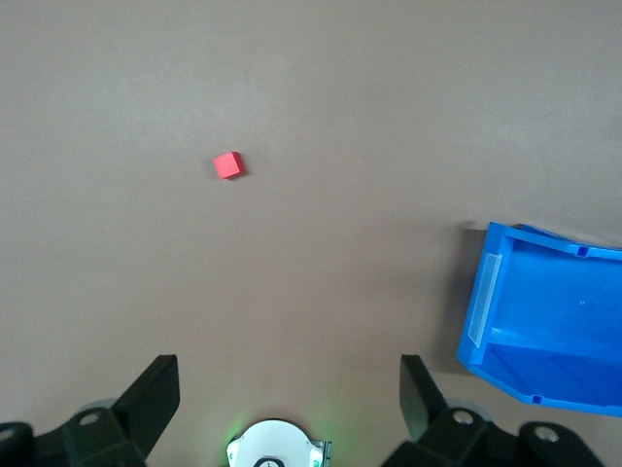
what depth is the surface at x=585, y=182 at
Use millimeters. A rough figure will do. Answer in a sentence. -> As far as I can tell, the surface at x=585, y=182 is 611 mm from the camera.
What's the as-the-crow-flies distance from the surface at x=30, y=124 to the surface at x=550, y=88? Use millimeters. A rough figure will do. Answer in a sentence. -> Taking depth into account, the surface at x=30, y=124 and the surface at x=550, y=88 are 856 mm apart.
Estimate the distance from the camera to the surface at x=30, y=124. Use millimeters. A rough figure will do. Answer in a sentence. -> From the lens, the surface at x=30, y=124 is about 636 mm away.
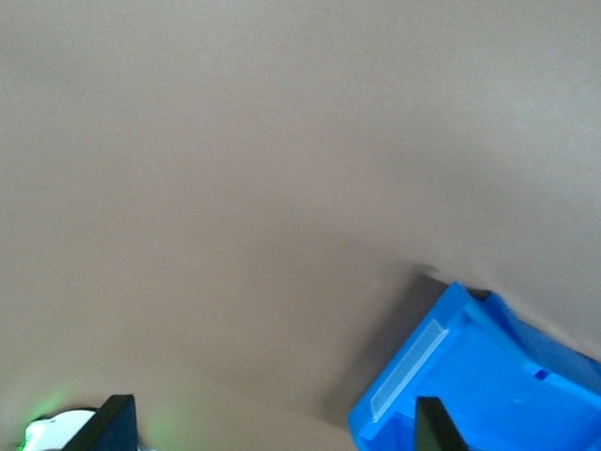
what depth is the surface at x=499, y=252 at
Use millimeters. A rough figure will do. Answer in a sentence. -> As far as I can tell, the surface at x=499, y=252 is 586 mm from the camera.
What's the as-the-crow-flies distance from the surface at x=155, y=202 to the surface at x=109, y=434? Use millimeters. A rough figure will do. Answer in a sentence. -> Taking depth into account, the surface at x=155, y=202 and the surface at x=109, y=434 are 486 mm apart.
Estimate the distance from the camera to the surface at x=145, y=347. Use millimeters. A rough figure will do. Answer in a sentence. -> From the lens, the surface at x=145, y=347 is about 659 mm away.
